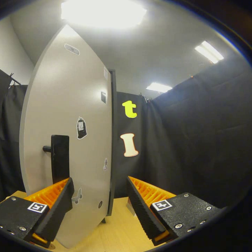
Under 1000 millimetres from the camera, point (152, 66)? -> No.
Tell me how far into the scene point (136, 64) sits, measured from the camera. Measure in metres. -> 2.182 metres.
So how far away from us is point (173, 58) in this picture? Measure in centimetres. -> 187.9 centimetres.
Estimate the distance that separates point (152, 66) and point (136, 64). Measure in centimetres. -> 42.1 centimetres.
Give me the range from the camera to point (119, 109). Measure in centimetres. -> 125.9 centimetres.
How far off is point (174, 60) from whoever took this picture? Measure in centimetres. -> 193.1 centimetres.
